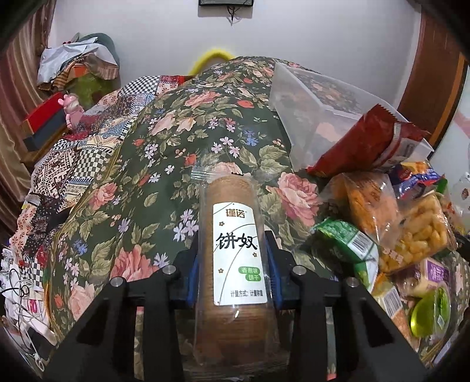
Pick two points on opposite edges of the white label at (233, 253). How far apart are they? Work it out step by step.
Actual size ≈ 2.4 cm
Endpoints: (213, 254), (260, 252)
Size in pixels = √((260 - 213)² + (254 - 252)²) = 47 px
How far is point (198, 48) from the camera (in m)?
1.09
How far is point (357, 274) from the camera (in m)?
0.09
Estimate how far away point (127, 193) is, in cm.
19.6
